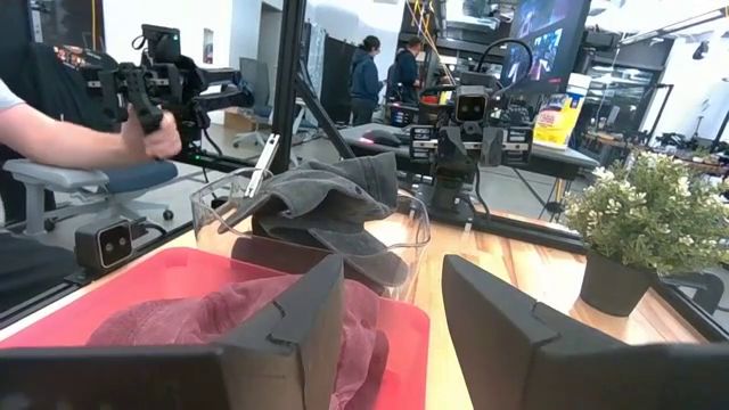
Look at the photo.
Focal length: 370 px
Question: is point column 148, row 199 more distant from the lens than point column 694, row 63
True or false?
Answer: False

Question: Could you tell me how far apart point column 148, row 199 and point column 433, row 150 really are?
Answer: They're about 258.6 cm apart.

Question: Camera distance of point column 524, row 346?
Answer: Point column 524, row 346 sits about 6.3 cm away.

Question: Less than 11 cm from the camera: is that where point column 37, row 341 is? True or false?
Answer: False

